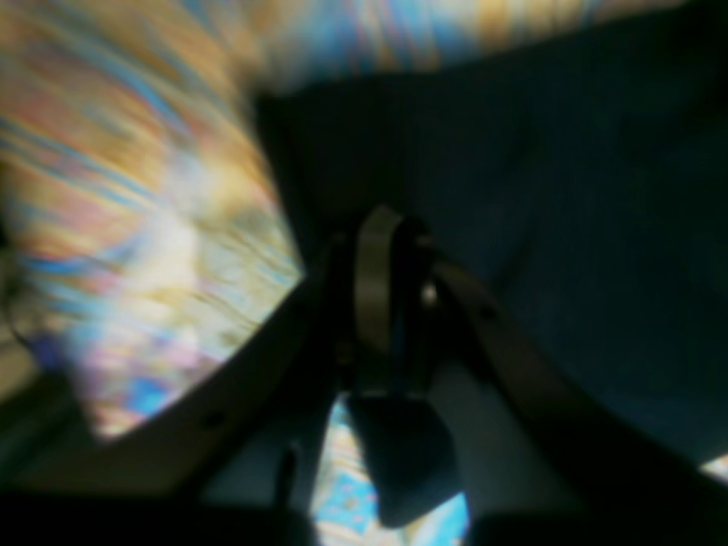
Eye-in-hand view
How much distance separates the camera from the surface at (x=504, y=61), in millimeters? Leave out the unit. 180
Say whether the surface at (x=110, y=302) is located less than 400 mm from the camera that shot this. yes
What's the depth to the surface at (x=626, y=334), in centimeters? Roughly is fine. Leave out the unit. 19
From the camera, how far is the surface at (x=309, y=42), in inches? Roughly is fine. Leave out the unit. 7
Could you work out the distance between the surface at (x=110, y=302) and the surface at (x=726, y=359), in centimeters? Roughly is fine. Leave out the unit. 29
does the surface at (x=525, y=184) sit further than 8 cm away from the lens yes
